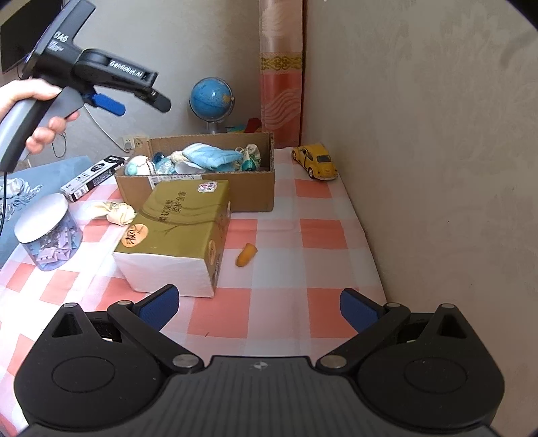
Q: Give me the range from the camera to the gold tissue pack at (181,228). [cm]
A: Around 22.7 cm.
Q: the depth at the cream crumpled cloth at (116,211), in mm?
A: Around 312 mm.
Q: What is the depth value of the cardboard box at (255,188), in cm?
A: Around 31.9 cm.
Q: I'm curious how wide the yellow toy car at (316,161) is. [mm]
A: Around 49 mm.
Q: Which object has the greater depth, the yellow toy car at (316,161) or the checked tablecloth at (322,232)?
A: The yellow toy car.
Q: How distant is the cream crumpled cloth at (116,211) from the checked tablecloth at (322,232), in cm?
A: Around 28.4 cm.
